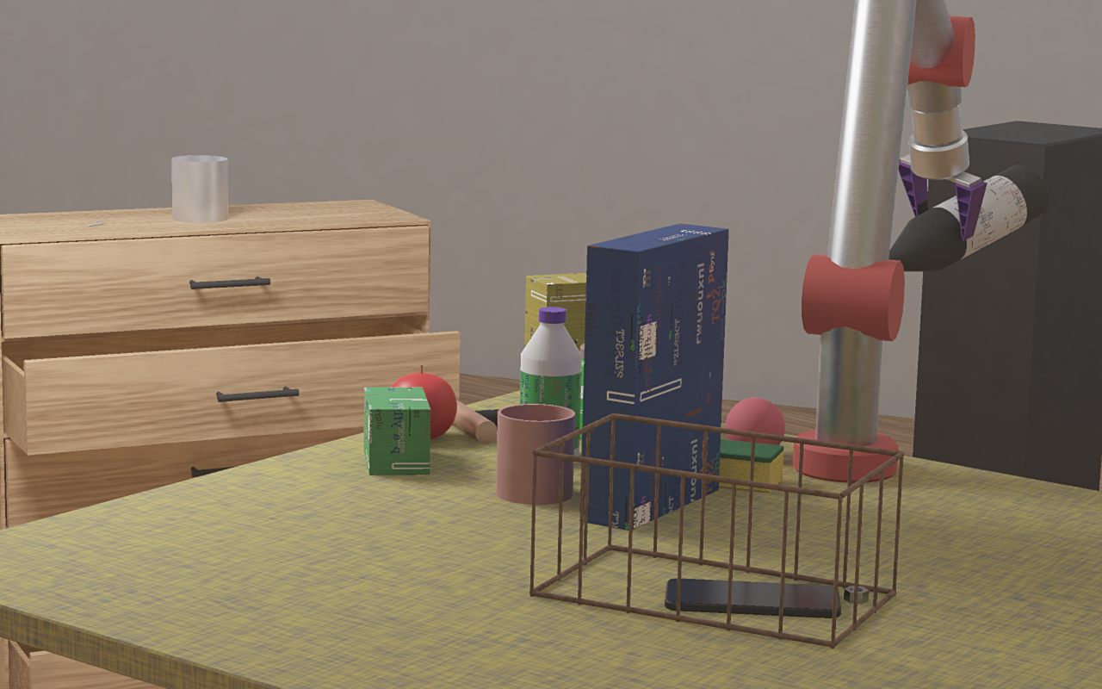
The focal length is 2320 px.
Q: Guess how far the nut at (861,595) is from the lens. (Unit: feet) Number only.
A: 6.8
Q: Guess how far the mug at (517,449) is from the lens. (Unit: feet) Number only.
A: 7.8
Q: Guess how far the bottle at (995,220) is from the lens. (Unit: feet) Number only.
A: 9.8
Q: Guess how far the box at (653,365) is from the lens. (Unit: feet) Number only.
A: 7.5
